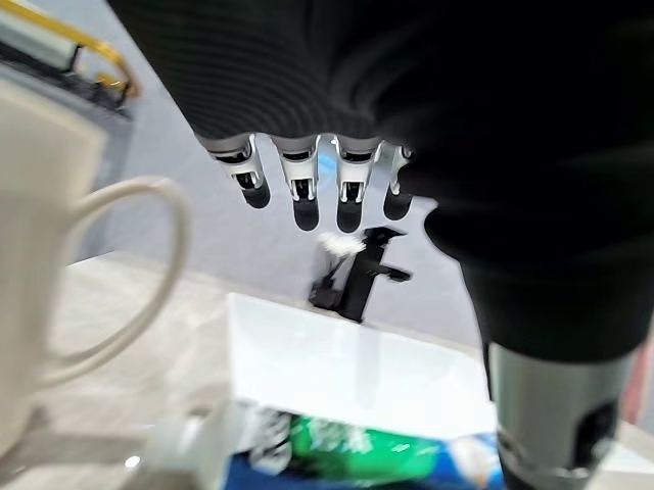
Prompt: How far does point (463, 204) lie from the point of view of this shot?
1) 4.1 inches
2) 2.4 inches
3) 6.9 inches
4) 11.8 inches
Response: 2

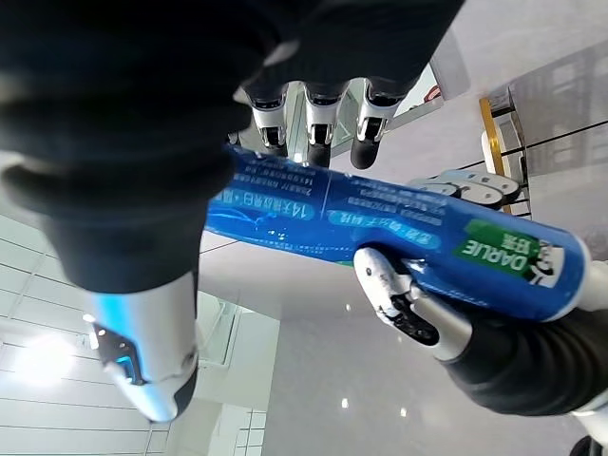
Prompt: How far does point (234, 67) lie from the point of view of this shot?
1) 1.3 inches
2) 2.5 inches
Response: 2

